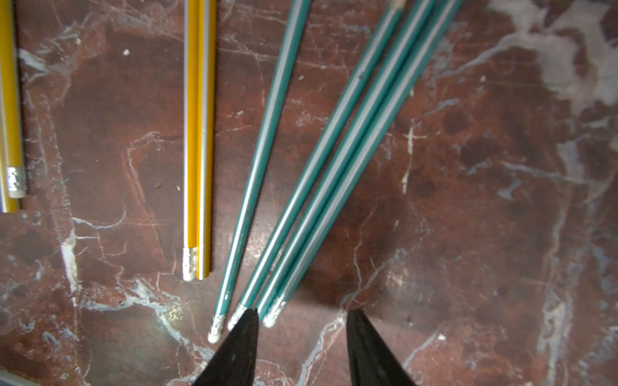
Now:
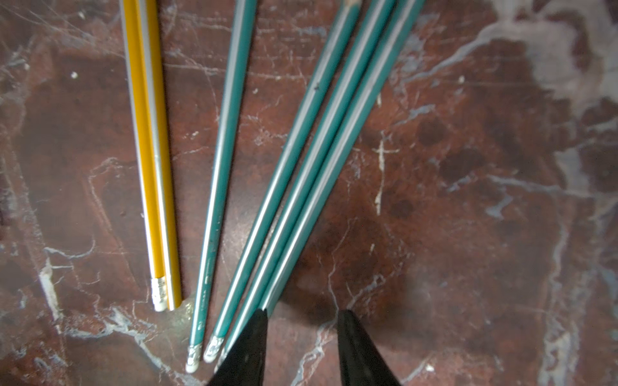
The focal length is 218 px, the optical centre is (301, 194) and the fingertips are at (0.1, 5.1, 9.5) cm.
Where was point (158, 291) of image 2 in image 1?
[188, 261]
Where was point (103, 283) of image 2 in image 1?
[129, 254]
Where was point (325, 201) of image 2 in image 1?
[357, 179]
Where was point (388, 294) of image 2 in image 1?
[409, 267]
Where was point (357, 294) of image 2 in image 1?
[380, 266]
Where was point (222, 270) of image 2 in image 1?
[254, 242]
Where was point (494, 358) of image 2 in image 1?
[499, 327]
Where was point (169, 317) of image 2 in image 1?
[195, 288]
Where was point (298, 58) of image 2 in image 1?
[343, 51]
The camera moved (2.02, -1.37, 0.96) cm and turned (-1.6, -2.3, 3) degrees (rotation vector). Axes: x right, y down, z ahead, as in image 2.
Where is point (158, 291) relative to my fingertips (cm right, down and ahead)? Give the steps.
Match in image 1: (188, 261)
Lens distortion: small
Corrected for the turn = (188, 261) rotated by (1.6, 2.3, -3) degrees = (203, 259)
Parallax in x = 203 − 158 = 45 px
Pixels from centre = 203 − 301 = -98 px
Depth = (focal length × move right − pixels from centre × move ahead) / parallax = (218 × 2.02 − (-98) × 0.96) / 45 = (440.36 − (-94.08)) / 45 = 534.44 / 45 = 11.9 cm
Right of the camera ≈ -7.8 cm
Down from the camera ≈ 5.0 cm
Offset = (right, down, depth) − fingertips = (-7.8, 5.0, 11.9) − (0.1, 5.1, 9.5) = (-7.9, -0.1, 2.4) cm
Is that point where the fingertips would close? no
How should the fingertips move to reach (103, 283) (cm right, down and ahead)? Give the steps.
Match in image 1: (129, 254)
Lens distortion: small
Corrected for the turn = (129, 254) rotated by (1.6, 2.3, -3) degrees = (147, 254)
Parallax in x = 147 − 103 = 44 px
Pixels from centre = 147 − 301 = -154 px
Depth = (focal length × move right − pixels from centre × move ahead) / parallax = (218 × 2.02 − (-154) × 0.96) / 44 = (440.36 − (-147.84)) / 44 = 588.2 / 44 = 13.4 cm
Right of the camera ≈ -12.2 cm
Down from the camera ≈ 5.2 cm
Offset = (right, down, depth) − fingertips = (-12.2, 5.2, 13.4) − (0.1, 5.1, 9.5) = (-12.3, 0.1, 3.9) cm
Is that point where the fingertips would close? no
